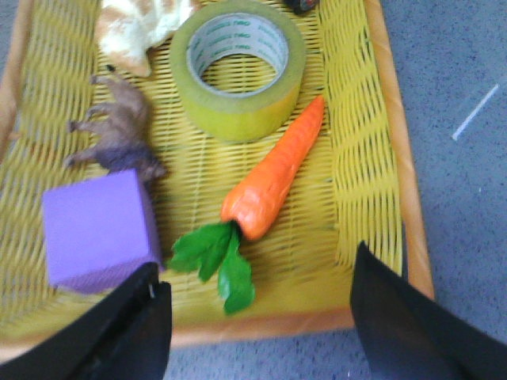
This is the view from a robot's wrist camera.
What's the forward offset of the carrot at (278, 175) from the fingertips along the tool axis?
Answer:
approximately 17.7 centimeters
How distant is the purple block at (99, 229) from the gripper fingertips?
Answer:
approximately 16.3 centimeters
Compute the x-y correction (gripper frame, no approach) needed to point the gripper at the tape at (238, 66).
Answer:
left by 1.8 centimeters / up by 4.1 centimeters
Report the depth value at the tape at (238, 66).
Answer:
approximately 37.8 centimeters
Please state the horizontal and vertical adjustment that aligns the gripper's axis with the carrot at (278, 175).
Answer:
right by 1.6 centimeters / down by 2.8 centimeters
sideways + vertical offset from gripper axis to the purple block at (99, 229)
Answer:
left by 9.9 centimeters / down by 4.5 centimeters
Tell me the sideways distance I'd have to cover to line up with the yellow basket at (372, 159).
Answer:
right by 8.6 centimeters
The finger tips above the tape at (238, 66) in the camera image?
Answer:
no
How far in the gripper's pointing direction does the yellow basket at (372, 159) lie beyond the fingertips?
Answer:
approximately 18.0 centimeters
